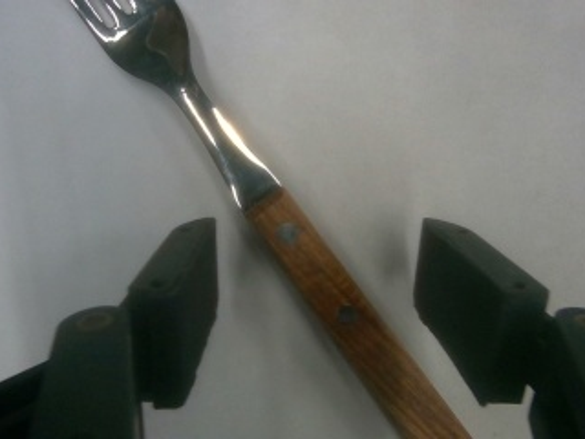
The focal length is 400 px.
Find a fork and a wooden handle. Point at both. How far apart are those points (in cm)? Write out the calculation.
Fork: pixel (139, 33), depth ~ 11.2 cm
Wooden handle: pixel (414, 406), depth ~ 11.0 cm
Offset in the image plane ~ 13.1 cm
Depth offset = 11.2 - 11.0 = 0.2 cm
Straight-line distance = sqrt(offset in the image plane**2 + depth offset**2) = sqrt(13.1**2 + 0.2**2) = 13.1 cm
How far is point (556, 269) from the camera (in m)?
0.118
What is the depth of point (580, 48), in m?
0.114
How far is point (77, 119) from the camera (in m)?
0.115
